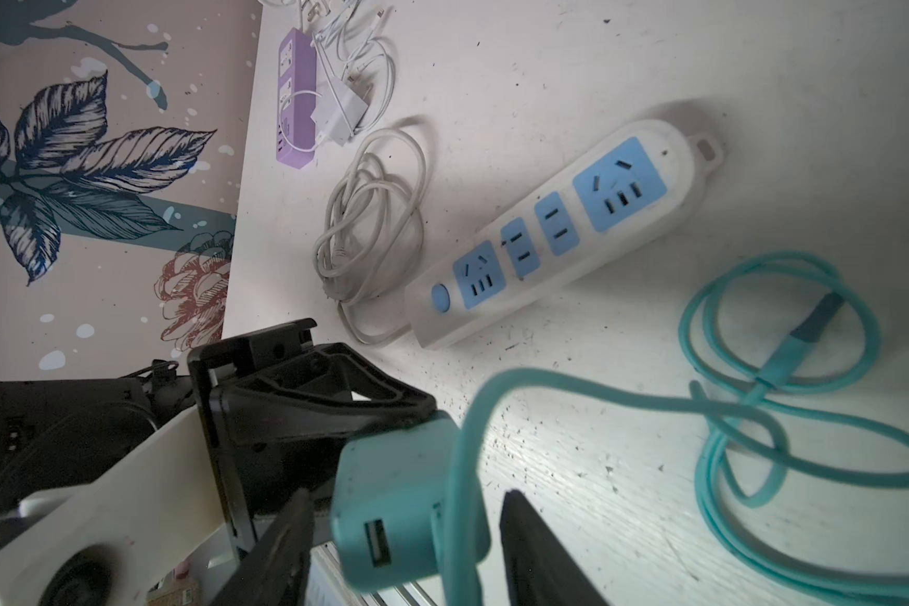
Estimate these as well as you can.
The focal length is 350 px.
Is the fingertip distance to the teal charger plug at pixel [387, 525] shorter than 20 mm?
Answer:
yes
